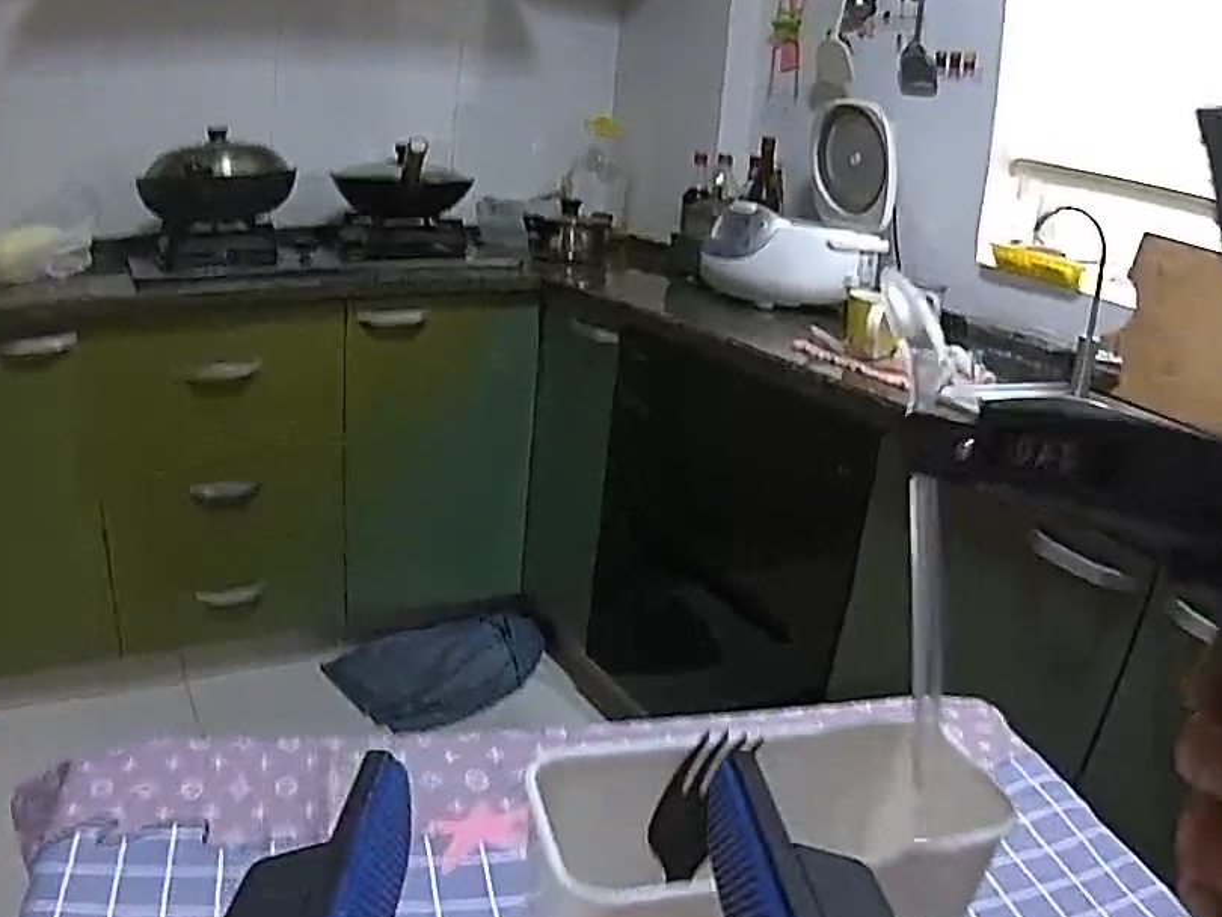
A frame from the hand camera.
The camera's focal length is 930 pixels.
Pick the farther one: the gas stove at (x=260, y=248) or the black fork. gas stove
